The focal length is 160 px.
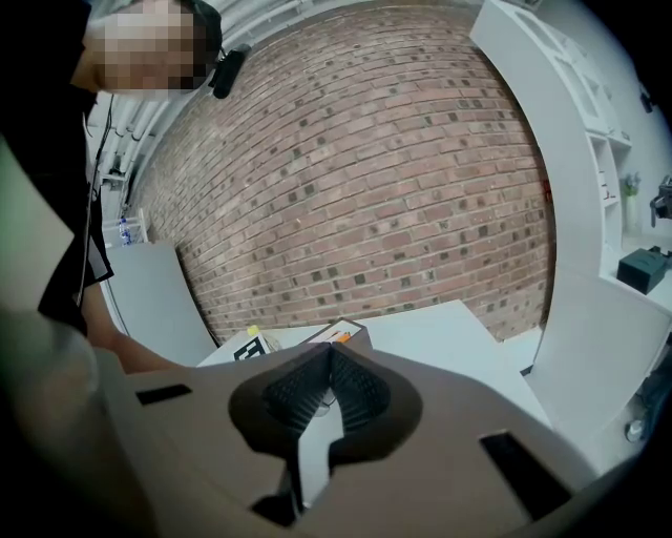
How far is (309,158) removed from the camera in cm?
57.1

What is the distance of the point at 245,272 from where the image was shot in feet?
2.568

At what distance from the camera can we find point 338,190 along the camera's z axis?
579mm

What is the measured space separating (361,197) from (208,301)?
117.4 centimetres

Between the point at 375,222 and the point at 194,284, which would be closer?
the point at 375,222

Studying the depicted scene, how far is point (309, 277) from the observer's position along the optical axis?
2.289 ft

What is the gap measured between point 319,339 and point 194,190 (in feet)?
3.658

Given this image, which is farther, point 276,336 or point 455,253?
point 276,336

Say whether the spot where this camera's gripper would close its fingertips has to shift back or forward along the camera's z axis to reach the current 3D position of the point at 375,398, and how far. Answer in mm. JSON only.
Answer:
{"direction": "back", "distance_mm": 46}

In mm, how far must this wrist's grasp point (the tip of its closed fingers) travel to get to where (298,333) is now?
676

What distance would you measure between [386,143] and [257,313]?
1020 millimetres

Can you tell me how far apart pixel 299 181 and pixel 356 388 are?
2.249ft

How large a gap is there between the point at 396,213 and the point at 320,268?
372 mm

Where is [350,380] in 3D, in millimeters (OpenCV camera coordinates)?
(9, 69, 82)

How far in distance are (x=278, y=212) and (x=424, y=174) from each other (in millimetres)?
604

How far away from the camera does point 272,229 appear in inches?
26.93

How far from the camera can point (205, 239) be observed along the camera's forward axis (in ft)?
2.654

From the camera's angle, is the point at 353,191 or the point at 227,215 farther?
the point at 227,215

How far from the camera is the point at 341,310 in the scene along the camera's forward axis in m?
0.699

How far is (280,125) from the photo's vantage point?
55.6cm

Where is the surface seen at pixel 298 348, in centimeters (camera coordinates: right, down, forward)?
(-2.3, 5.5, 9.6)

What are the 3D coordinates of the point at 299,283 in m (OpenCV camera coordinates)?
(-0.159, 0.087, 0.716)

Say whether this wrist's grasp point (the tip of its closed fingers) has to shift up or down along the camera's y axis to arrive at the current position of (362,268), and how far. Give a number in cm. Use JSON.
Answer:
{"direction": "up", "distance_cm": 3.6}

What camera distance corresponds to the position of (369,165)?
1.740 feet

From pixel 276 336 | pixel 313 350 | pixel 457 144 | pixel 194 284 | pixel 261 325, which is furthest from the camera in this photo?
pixel 194 284

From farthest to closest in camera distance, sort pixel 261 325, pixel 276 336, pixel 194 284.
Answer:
pixel 194 284 > pixel 261 325 > pixel 276 336

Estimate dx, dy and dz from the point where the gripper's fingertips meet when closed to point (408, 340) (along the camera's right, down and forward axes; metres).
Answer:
(0.239, 0.187, 0.337)
